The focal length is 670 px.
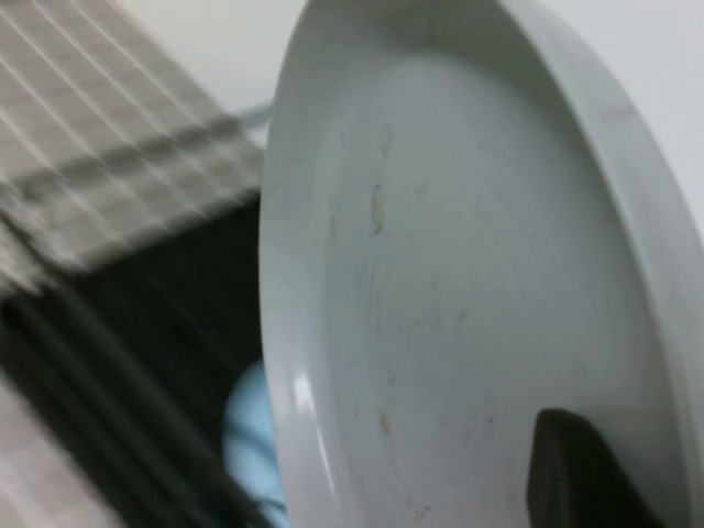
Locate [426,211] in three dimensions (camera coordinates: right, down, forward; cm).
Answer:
(1.8, -1.6, 15.9)

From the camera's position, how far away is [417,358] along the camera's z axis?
0.584ft

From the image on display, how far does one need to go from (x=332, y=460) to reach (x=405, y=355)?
5.6 centimetres

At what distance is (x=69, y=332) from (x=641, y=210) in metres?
0.413

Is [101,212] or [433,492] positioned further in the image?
[101,212]

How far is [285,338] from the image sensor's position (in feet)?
0.729

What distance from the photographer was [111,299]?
1.511 ft

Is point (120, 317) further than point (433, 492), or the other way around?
point (120, 317)

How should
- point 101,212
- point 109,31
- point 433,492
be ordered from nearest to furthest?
point 433,492, point 101,212, point 109,31

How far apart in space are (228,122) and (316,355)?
47.7 cm

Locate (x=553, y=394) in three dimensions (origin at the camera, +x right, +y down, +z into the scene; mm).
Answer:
(37, 21, 121)

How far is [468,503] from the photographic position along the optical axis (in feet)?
0.532

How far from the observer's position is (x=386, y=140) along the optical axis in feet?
0.531

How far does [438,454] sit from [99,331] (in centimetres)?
32.7

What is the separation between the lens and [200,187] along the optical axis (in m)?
0.583

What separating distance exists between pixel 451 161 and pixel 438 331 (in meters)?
0.044

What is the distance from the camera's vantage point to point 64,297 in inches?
17.61

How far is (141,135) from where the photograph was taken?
1.953 ft

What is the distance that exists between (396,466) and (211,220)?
15.14 inches

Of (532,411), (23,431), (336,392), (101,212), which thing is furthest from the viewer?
(101,212)

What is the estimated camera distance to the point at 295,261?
0.692ft

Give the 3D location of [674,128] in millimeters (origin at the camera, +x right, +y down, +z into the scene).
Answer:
(189, -88, 393)
